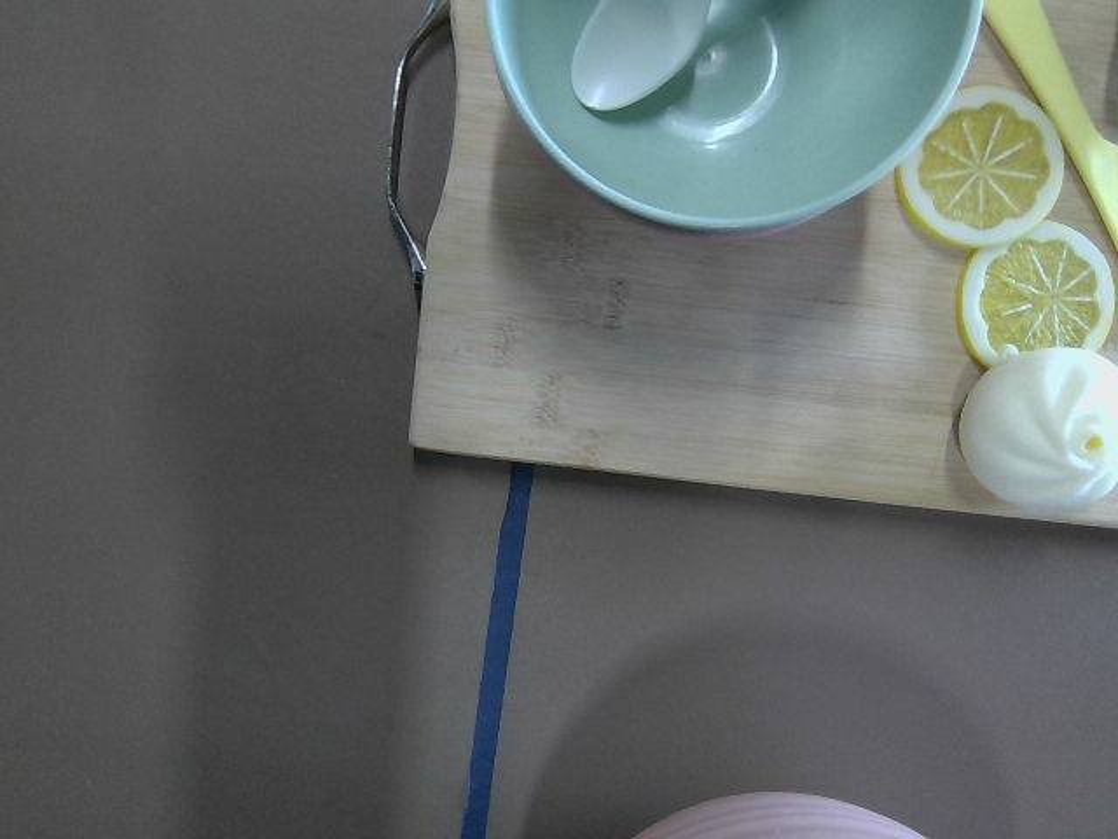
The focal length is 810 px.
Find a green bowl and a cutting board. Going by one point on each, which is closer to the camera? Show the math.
Green bowl: pixel (806, 97), depth: about 26.6 cm
Cutting board: pixel (793, 359), depth: about 30.2 cm
Compare the depths: 26.6 < 30.2
Answer: green bowl
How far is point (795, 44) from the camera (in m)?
0.270
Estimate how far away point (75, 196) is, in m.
0.306
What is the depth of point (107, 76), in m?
0.302
